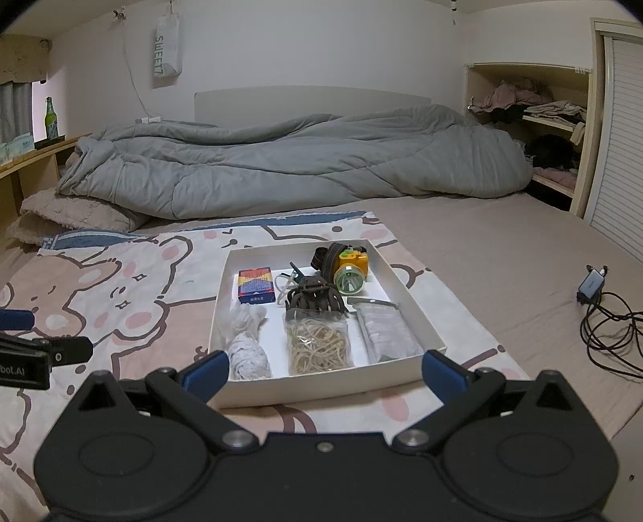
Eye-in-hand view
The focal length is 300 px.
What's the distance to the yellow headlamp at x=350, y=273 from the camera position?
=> 47.8 cm.
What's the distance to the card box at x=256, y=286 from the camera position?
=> 48.5 cm.
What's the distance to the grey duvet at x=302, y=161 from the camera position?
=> 88.4 cm.
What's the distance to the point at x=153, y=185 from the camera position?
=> 74.3 cm.
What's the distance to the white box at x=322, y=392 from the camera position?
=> 30.8 cm.
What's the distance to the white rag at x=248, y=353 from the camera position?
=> 32.0 cm.
